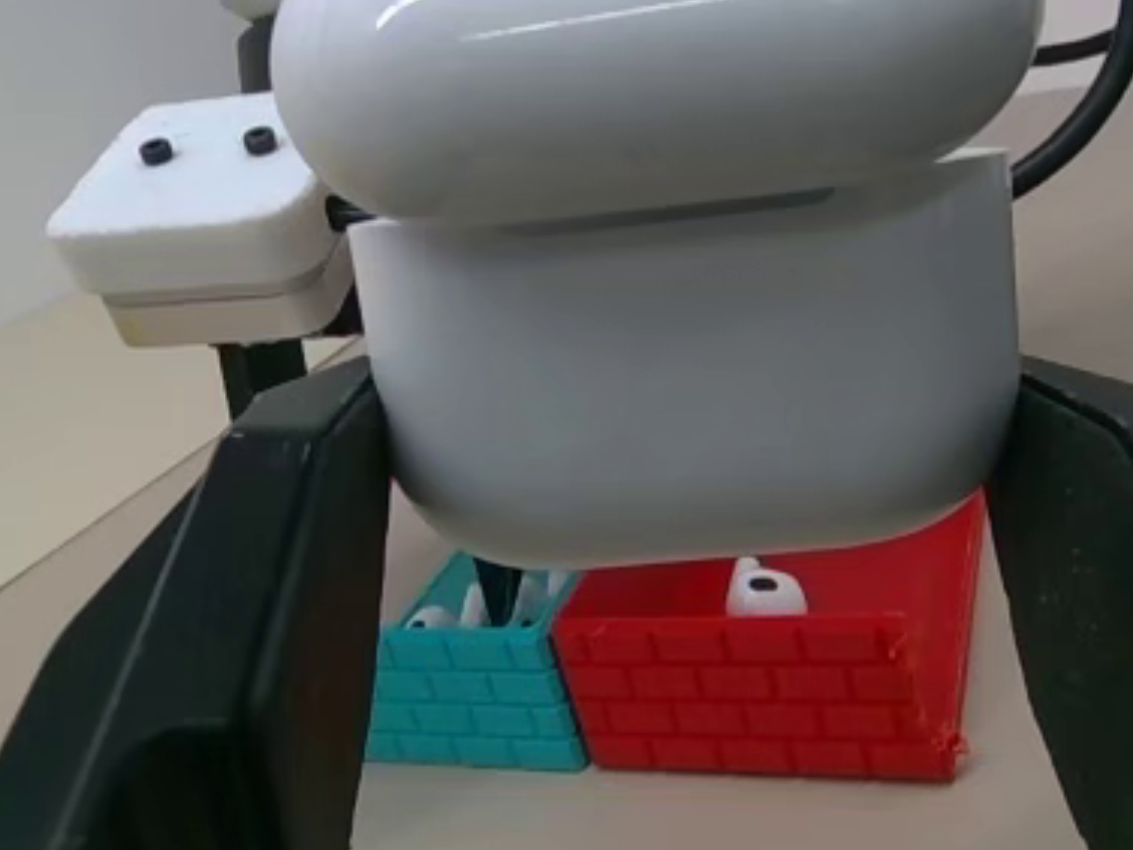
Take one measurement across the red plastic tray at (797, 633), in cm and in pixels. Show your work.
Actual size: about 8.2 cm
Endpoints: (556, 626), (968, 639)
Size in pixels = sqrt((968 - 556)^2 + (639 - 626)^2) = 412 px
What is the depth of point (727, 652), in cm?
21.7
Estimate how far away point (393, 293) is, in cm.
8.9
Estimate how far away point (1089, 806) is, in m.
0.078
